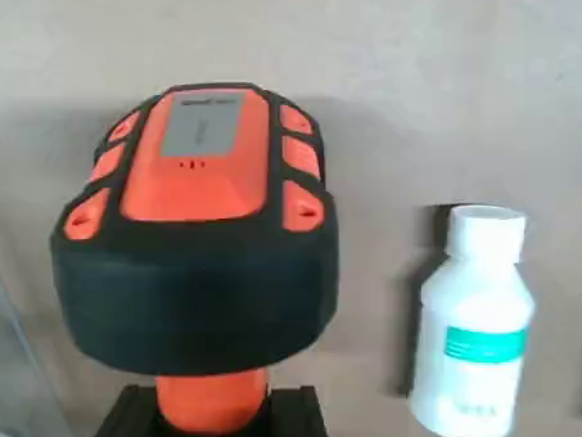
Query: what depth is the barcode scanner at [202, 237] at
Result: 8.4 centimeters
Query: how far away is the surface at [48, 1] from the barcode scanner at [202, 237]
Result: 19.1 centimeters
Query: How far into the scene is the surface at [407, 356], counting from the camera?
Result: 25.9 centimeters
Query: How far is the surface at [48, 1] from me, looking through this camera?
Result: 21.8 centimeters
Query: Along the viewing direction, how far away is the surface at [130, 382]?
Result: 26.4 centimeters
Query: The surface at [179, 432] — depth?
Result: 11.1 centimeters
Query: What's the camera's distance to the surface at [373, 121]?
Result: 23.1 centimeters
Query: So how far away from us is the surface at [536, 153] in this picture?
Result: 23.4 centimeters
